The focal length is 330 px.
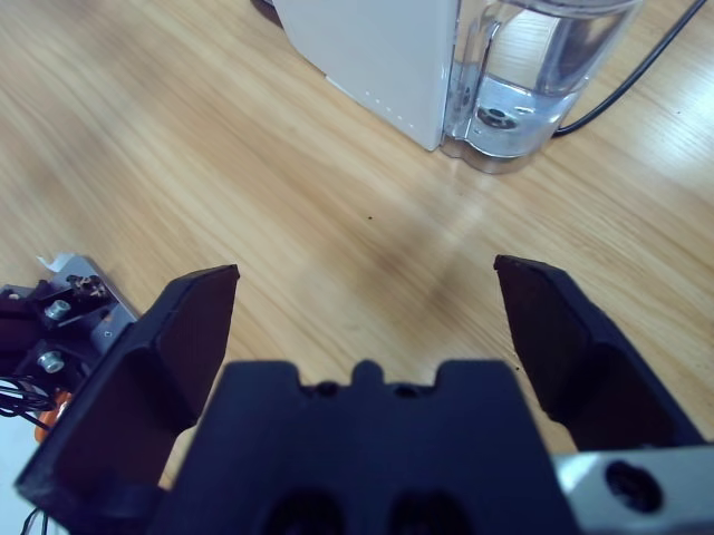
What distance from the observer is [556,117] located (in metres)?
0.208

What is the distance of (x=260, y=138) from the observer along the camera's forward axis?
304mm

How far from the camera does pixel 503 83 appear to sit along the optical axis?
0.183 meters

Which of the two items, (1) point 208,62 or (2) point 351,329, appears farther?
(1) point 208,62

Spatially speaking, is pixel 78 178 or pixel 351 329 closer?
pixel 351 329

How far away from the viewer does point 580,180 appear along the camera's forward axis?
0.257 meters

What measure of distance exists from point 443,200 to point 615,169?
0.434 ft

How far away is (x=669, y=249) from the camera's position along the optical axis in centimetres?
23.9

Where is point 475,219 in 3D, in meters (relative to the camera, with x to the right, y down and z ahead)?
(0.087, -0.051, 0.264)

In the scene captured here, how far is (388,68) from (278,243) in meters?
0.156

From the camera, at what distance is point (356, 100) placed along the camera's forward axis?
29.6 centimetres

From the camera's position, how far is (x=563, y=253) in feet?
0.818

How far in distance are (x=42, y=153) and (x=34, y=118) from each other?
53mm

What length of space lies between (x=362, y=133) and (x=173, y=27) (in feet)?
0.818

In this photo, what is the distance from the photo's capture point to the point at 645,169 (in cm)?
25.1

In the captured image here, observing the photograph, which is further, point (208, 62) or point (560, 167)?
point (208, 62)

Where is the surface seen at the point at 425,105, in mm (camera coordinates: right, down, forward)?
(41, -122, 227)

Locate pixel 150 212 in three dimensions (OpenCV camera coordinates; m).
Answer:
(-0.201, -0.066, 0.307)

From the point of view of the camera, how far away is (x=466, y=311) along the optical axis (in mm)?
252

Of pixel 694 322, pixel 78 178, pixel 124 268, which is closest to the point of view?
pixel 694 322

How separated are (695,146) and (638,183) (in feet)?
0.184

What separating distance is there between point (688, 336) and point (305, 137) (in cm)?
33.6

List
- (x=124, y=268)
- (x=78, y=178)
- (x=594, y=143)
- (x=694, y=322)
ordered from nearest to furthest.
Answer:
(x=694, y=322), (x=594, y=143), (x=124, y=268), (x=78, y=178)
